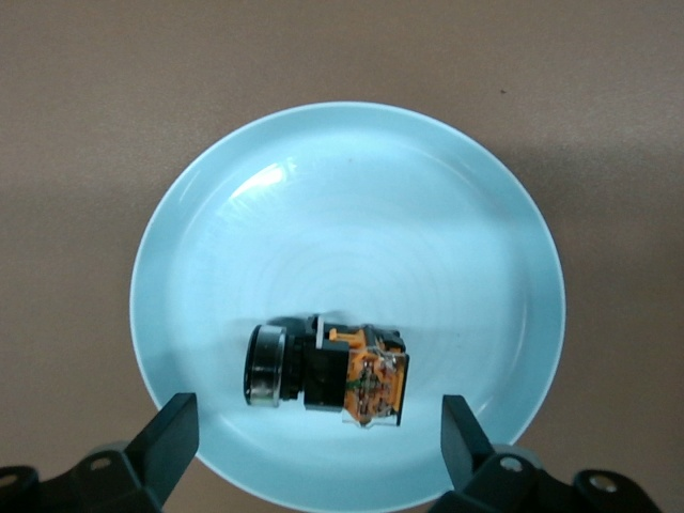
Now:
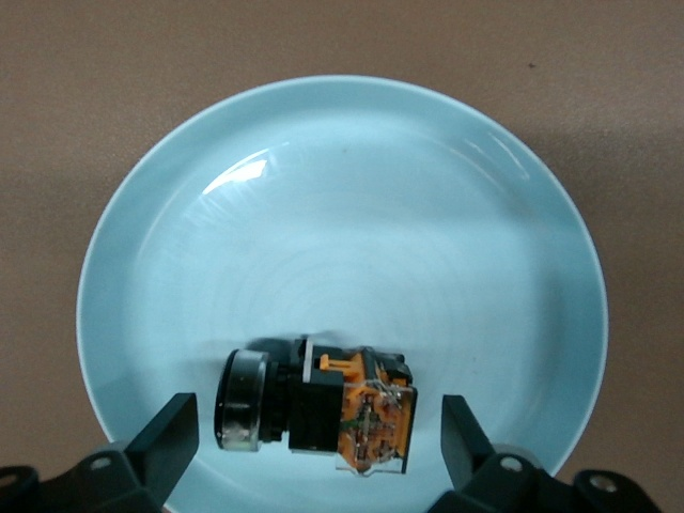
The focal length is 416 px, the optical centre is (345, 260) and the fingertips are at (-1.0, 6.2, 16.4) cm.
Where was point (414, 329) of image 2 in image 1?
[407, 310]
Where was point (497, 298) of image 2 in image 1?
[477, 285]
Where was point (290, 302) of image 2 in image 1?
[304, 286]
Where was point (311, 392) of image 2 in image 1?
[323, 357]
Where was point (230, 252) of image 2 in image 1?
[254, 244]
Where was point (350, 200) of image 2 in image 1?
[354, 201]
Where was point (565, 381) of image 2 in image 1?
[532, 356]
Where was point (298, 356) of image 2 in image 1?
[312, 328]
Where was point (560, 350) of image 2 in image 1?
[529, 329]
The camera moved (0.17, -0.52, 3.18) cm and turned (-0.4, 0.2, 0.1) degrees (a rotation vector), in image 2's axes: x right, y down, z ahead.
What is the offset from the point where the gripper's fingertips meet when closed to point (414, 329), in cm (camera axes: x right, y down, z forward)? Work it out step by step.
Match in image 1: (407, 310)
Lens distortion: small
With the camera's turn undone = (407, 310) rotated by (0.4, -0.2, -0.1) degrees = (406, 307)
Shift in y = 307 - 329 = -22 px
Pixels from centre = 307 - 260 = 47 px
Depth = (focal length × move down - pixels from centre × move ahead) / shift = (416 × (-0.52) - 47 × 3.18) / (-22) = (-216.32 - 149.46) / (-22) = -365.78 / (-22) = 16.6 cm
Right of the camera = (x - centre x) × depth / focal length = (414 - 345) × 16.6 / 416 = 2.8 cm
Down from the camera = (y - centre y) × depth / focal length = (329 - 260) × 16.6 / 416 = 2.8 cm
From the fingertips = (right, down, depth) - fingertips = (2.8, 2.8, 16.6) - (-1.0, 6.2, 16.4) = (3.8, -3.4, 0.2) cm
If I closed now, would that point be between the fingertips? no
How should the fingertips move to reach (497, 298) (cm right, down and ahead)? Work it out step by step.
Match in image 1: (477, 285)
Lens distortion: small
With the camera's turn undone = (477, 285) rotated by (0.4, -0.2, -0.1) degrees = (475, 282)
Shift in x = 475 - 497 = -22 px
Pixels from centre = 475 - 345 = 130 px
Depth = (focal length × move right - pixels from centre × move ahead) / shift = (416 × 0.17 - 130 × 3.18) / (-22) = (70.72 - 413.4) / (-22) = -342.68 / (-22) = 15.6 cm
Right of the camera = (x - centre x) × depth / focal length = (497 - 345) × 15.6 / 416 = 5.7 cm
Down from the camera = (y - centre y) × depth / focal length = (298 - 260) × 15.6 / 416 = 1.4 cm
From the fingertips = (right, down, depth) - fingertips = (5.7, 1.4, 15.6) - (-1.0, 6.2, 16.4) = (6.7, -4.8, -0.8) cm
If I closed now, would that point be between the fingertips? no
